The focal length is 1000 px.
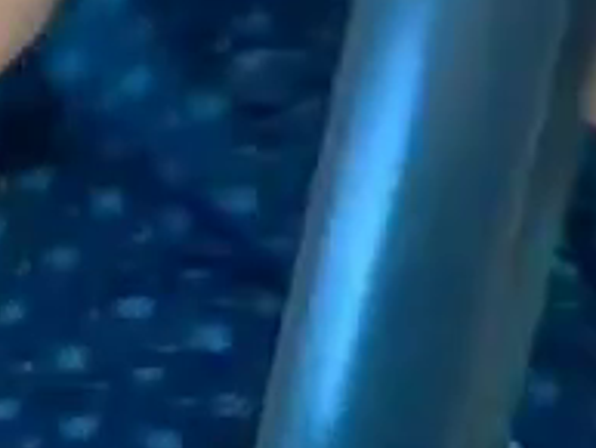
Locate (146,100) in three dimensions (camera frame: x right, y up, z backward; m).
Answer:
(-0.032, 0.026, -0.212)

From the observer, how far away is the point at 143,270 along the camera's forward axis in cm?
20.1

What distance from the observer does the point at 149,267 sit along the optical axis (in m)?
0.201

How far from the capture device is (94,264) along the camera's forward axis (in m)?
0.200

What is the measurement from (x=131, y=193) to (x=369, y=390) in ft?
0.507

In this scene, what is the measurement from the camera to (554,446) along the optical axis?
21.0 cm

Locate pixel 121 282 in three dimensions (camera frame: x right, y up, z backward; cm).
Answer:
(-3.6, -1.2, -19.9)

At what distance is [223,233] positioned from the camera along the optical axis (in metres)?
0.204

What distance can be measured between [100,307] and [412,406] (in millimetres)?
144

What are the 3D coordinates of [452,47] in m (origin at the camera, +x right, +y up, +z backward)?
(0.008, 0.009, -0.055)

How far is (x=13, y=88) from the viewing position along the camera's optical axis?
20.6 cm

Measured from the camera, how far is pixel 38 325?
19.2 cm

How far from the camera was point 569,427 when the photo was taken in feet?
0.701

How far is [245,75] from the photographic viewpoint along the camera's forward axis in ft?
0.704
